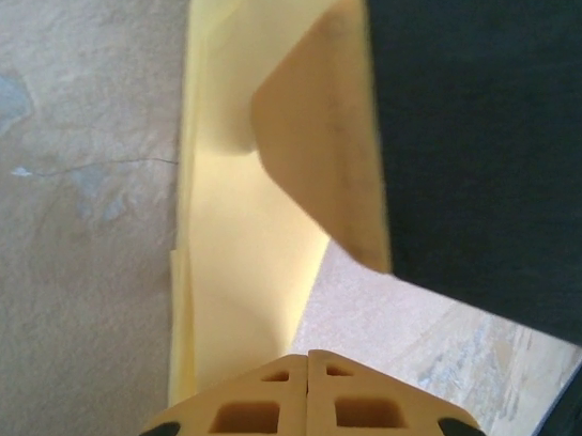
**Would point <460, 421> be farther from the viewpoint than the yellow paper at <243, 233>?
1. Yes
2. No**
2. No

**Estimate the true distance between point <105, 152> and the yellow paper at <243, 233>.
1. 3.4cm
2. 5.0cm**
1. 3.4cm

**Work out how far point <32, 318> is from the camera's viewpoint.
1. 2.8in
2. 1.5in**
1. 2.8in

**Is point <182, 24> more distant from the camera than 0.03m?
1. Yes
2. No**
1. Yes

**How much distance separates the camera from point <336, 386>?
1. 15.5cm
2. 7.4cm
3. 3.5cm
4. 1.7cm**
2. 7.4cm

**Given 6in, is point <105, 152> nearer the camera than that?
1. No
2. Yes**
2. Yes

